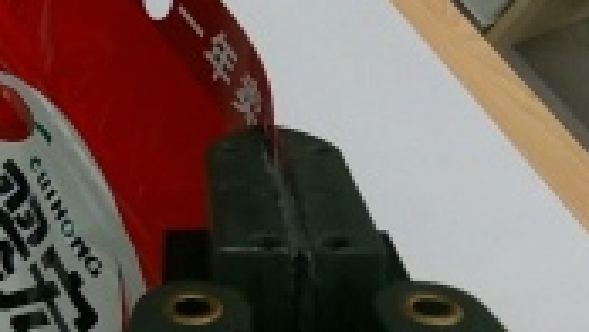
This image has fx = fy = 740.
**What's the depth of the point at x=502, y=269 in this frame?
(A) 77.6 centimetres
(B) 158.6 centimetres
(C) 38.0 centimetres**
C

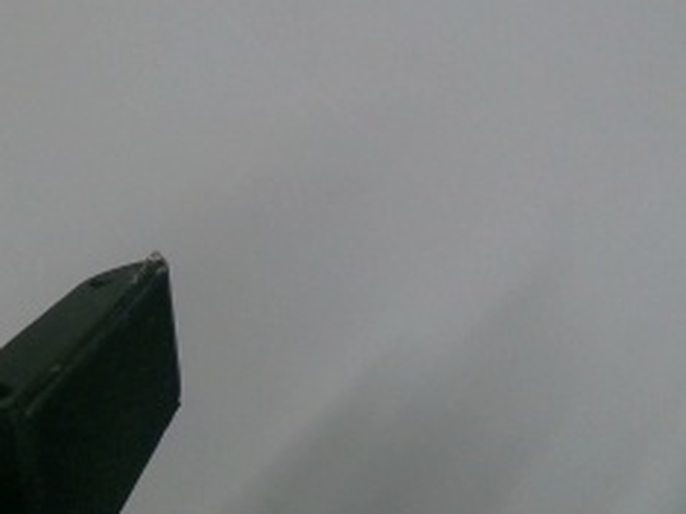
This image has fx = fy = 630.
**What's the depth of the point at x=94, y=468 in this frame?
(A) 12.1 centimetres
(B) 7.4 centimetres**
B

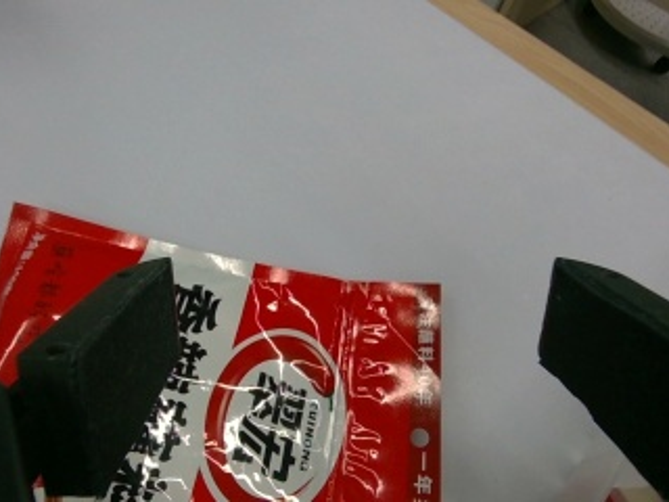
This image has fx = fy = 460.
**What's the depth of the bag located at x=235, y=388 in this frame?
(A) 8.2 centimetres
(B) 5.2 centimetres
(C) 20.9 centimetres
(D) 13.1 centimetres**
C

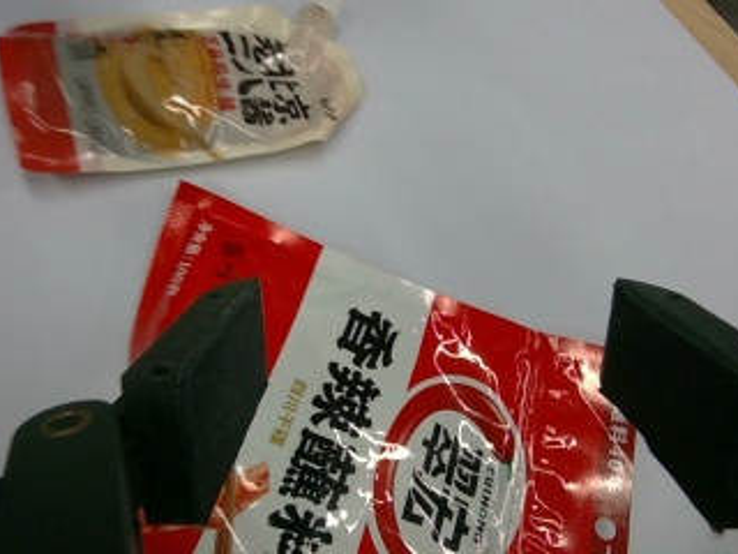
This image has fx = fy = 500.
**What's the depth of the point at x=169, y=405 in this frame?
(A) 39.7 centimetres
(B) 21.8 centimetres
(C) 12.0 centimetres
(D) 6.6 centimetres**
D

